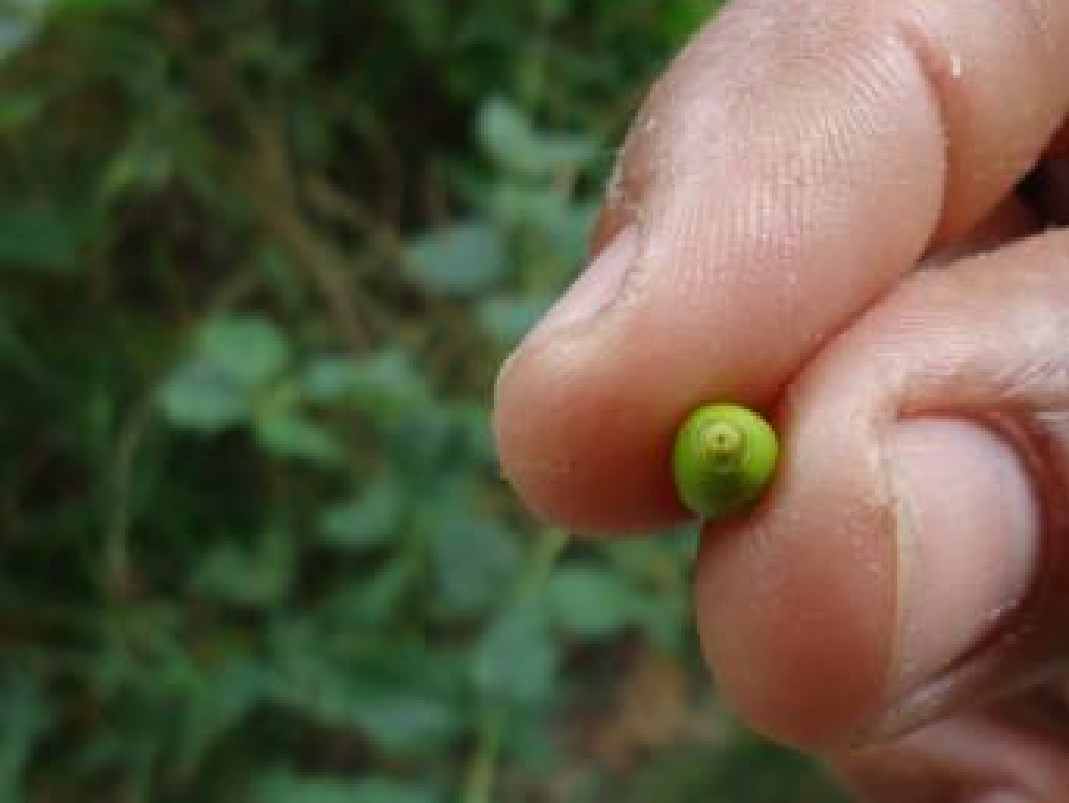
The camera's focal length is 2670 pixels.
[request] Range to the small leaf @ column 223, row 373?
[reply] 44.8 cm
